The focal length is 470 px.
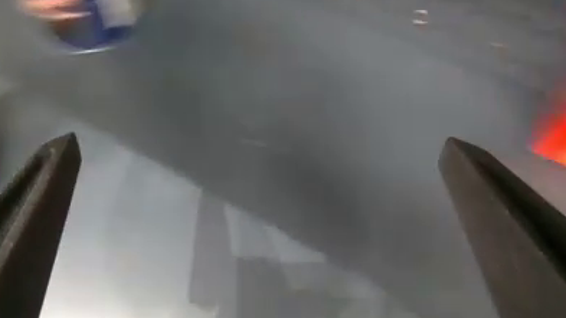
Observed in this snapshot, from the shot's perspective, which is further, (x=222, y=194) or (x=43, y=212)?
(x=222, y=194)

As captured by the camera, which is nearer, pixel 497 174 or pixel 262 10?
pixel 497 174

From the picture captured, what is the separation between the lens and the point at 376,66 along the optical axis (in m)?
0.32

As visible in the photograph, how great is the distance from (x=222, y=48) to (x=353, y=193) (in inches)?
5.12

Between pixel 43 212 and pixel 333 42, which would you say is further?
pixel 333 42

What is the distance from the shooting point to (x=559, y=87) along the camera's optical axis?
1.070 ft

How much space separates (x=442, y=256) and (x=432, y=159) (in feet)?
0.20

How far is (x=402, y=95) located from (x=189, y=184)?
0.484ft

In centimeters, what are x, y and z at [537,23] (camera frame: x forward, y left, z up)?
(34.3, -17.1, 9.1)

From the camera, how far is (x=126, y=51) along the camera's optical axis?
310mm

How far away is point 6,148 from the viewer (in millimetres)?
272

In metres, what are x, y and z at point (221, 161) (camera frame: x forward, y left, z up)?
(0.282, 0.038, -0.002)

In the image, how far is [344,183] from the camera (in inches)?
11.19

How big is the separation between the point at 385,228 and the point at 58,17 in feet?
0.77

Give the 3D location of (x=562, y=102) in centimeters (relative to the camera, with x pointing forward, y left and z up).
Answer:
(32.2, -17.5, 3.5)

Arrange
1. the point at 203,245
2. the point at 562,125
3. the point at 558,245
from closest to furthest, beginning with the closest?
the point at 558,245 < the point at 203,245 < the point at 562,125

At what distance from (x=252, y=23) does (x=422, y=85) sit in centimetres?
12.0

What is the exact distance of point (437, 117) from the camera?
1.020 ft

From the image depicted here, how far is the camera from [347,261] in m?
0.26

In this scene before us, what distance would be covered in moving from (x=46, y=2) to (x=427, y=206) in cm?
25.4

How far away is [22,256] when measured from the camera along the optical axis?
0.08 meters

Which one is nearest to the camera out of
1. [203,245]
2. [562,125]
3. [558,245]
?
[558,245]

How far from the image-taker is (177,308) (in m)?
0.24
